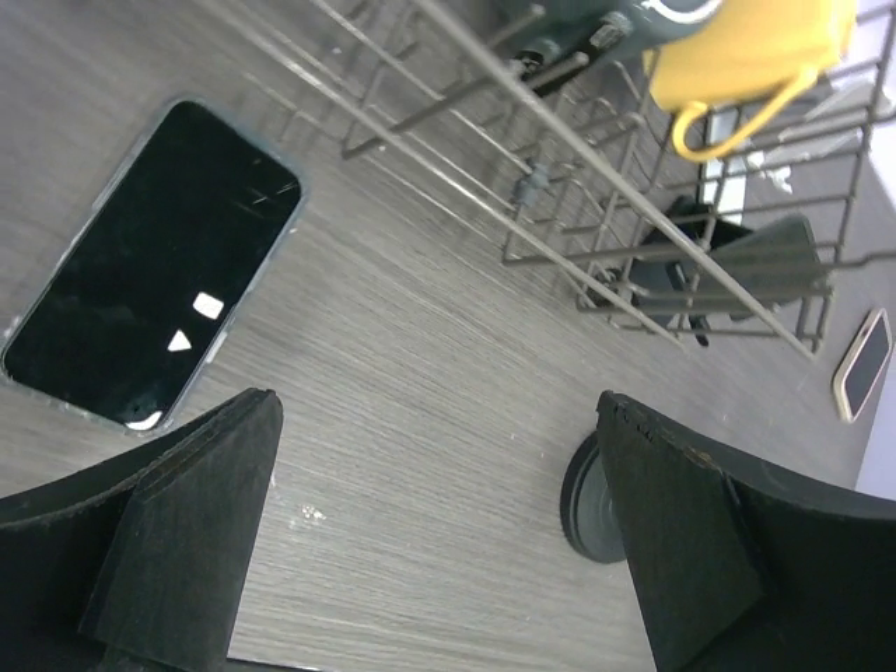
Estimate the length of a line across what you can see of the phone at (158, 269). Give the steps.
True size ~ 14.5 cm
Endpoints: (73, 406), (244, 135)
Size in the image = sqrt((244 - 73)**2 + (406 - 135)**2) = 320 px
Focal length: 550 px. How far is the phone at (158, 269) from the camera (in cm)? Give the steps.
Distance from the camera = focal length * true size / size in the image = 550 * 14.5 / 320 = 24.9 cm
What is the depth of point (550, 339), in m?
0.400
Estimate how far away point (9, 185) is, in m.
0.223
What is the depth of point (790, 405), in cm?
61.9
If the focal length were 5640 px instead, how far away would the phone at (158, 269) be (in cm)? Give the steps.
Distance from the camera = focal length * true size / size in the image = 5640 * 14.5 / 320 = 255.6 cm
